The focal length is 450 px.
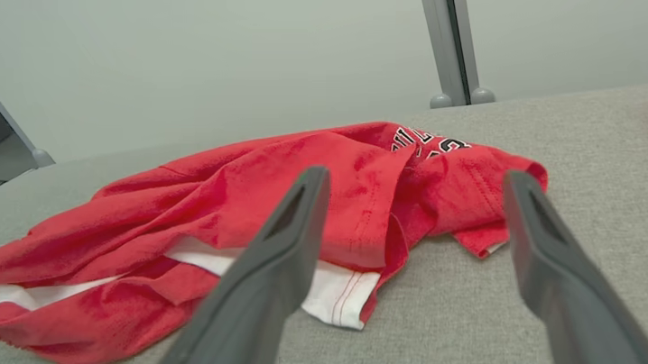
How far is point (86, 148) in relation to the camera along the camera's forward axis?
110.9 centimetres

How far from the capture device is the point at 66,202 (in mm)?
526

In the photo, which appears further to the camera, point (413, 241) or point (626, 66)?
point (626, 66)

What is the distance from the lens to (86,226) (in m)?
0.30

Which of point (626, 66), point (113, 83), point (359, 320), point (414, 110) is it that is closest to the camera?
point (359, 320)

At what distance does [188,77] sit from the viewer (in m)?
0.88

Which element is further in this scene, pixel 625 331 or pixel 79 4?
pixel 79 4

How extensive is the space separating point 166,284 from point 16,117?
105.6cm

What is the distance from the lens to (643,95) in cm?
33.7

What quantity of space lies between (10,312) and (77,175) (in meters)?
0.35

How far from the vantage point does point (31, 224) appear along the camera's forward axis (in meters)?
0.50

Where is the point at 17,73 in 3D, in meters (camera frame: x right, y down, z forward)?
(-0.626, -0.229, 1.033)

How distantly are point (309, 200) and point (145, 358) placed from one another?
234 millimetres

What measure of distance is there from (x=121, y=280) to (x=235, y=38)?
587 millimetres

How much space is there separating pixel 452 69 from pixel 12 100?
3.172ft

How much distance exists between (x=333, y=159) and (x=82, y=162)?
483 mm

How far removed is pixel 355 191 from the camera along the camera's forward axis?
0.25 meters

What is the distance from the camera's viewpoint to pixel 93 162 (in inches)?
24.58

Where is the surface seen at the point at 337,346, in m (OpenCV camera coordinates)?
(0.008, 0.086, 0.238)

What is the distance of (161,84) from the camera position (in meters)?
0.91

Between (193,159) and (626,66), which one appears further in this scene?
(626,66)

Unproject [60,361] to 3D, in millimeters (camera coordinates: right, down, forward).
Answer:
(-150, 104, 293)

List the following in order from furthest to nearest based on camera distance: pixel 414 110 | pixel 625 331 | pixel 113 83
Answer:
pixel 113 83 → pixel 414 110 → pixel 625 331
